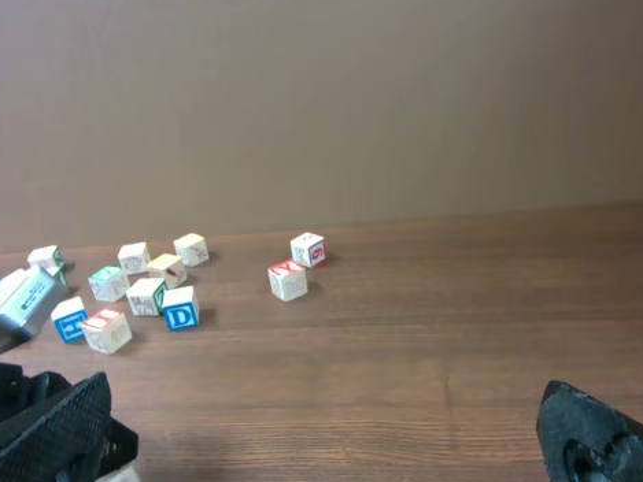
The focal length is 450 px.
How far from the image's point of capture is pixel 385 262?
51.9cm

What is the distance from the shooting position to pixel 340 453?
295 mm

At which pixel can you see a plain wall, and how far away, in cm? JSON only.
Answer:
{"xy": [329, 104], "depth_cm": 56.3}

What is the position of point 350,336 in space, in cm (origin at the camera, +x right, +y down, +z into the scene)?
(2.7, 8.7, 40.6)

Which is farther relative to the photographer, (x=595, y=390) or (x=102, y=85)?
(x=102, y=85)

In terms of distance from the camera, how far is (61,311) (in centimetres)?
44.7

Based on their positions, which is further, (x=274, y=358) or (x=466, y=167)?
(x=466, y=167)

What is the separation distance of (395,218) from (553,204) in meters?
0.216

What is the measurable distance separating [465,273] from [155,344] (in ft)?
1.070

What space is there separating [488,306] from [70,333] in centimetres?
41.3

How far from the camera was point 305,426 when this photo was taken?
0.320 metres

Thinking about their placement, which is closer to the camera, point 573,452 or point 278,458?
point 573,452

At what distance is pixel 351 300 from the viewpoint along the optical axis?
45.6 centimetres

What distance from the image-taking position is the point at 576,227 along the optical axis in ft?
1.787

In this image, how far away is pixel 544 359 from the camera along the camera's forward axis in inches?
13.81

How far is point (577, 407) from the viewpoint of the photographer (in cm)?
8.1

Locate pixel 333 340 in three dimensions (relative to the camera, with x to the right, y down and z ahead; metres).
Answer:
(0.011, 0.090, 0.402)

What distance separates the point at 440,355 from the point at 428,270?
13.9cm
